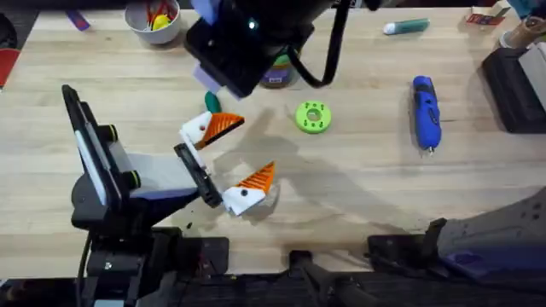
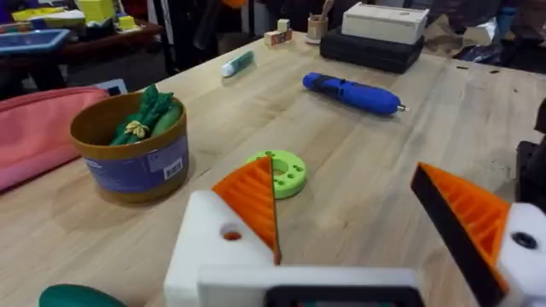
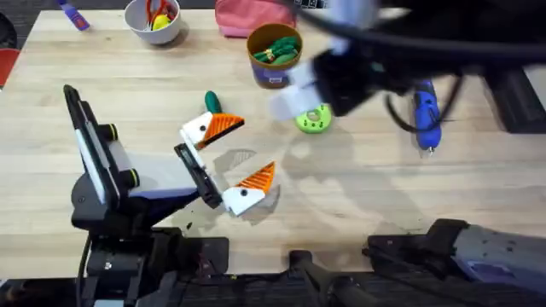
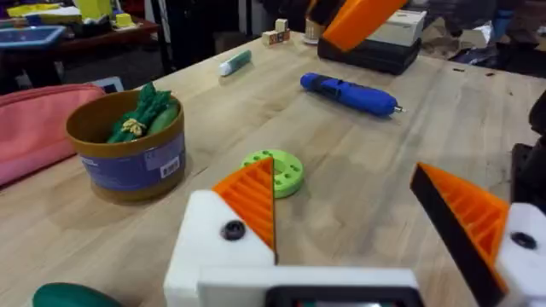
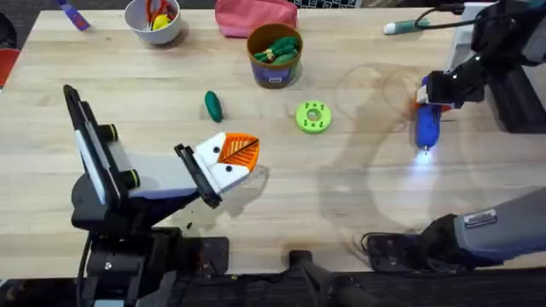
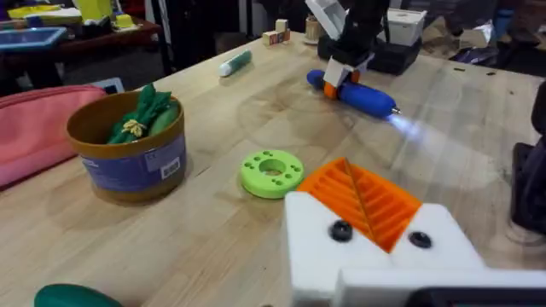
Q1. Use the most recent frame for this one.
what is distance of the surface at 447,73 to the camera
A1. 77.0 centimeters.

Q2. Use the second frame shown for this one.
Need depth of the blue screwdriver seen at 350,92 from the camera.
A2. 60.0 centimeters.

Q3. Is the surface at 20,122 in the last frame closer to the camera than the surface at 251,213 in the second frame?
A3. No.

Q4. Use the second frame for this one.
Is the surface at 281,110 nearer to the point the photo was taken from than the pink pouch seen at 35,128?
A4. No.

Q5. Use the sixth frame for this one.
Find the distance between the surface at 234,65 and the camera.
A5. 75.1 centimeters.

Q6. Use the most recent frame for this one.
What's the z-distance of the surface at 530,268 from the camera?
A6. 32.9 centimeters.

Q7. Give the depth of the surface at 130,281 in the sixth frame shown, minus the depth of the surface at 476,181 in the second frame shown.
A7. -12.6 centimeters.

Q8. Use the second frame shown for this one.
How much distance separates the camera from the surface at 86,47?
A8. 129.7 centimeters.

